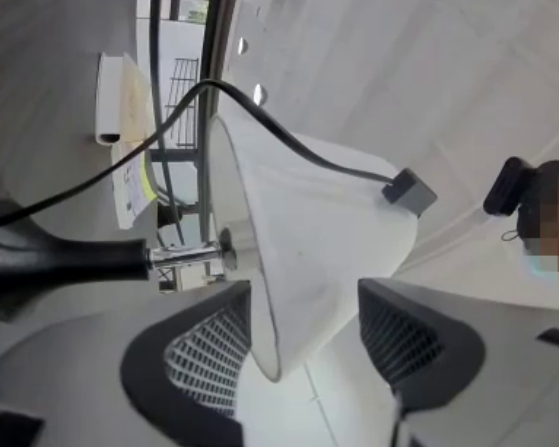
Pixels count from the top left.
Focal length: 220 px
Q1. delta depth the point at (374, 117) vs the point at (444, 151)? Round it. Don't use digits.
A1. Three feet

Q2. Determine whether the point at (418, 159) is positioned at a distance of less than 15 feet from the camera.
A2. Yes

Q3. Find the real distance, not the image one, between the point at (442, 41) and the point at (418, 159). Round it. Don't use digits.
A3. Five feet

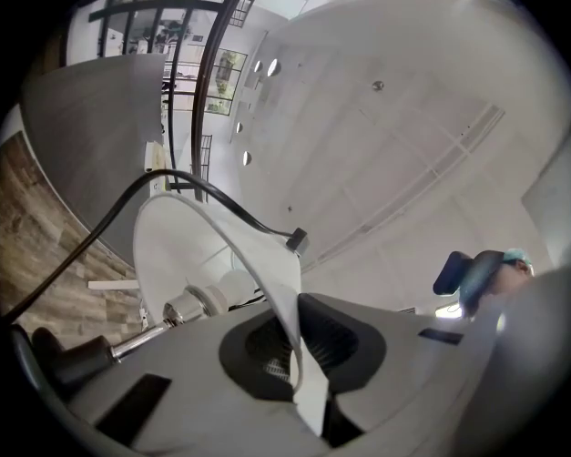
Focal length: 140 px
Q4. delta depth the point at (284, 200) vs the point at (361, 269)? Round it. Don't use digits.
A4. Seven feet

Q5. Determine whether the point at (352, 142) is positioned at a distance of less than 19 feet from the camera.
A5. Yes

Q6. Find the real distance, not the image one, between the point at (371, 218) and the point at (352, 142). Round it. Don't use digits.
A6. Five feet

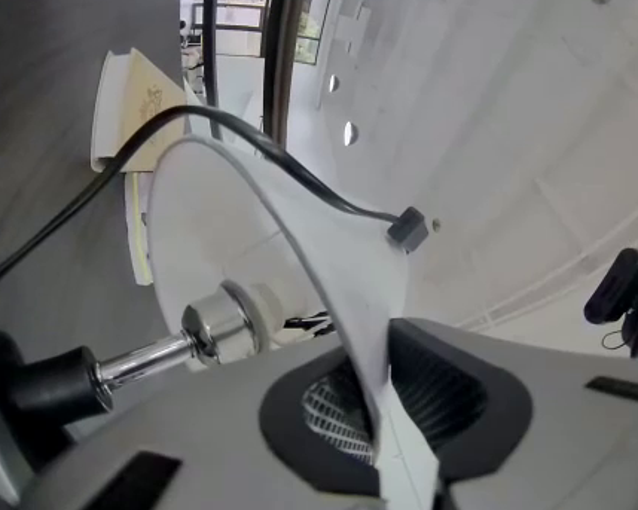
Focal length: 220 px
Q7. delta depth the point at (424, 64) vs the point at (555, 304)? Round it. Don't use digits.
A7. Four feet

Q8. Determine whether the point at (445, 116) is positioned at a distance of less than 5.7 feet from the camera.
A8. No

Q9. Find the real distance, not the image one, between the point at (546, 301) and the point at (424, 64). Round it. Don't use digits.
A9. Fourteen feet

